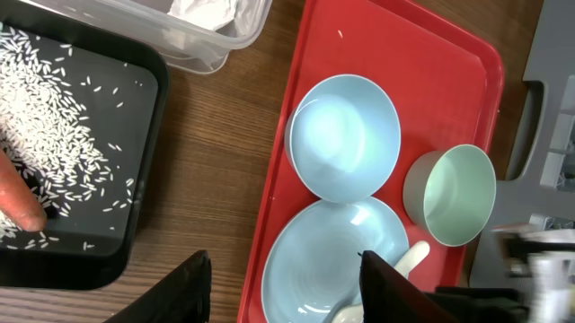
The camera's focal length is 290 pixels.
Width of the mint green bowl @ (450, 179) please. Answer in centimeters.
About 11.4 cm.
Checking: how far is the mint green bowl @ (450, 179) from my camera right now? Answer in centimeters.
It's roughly 38.4 cm from the lens.
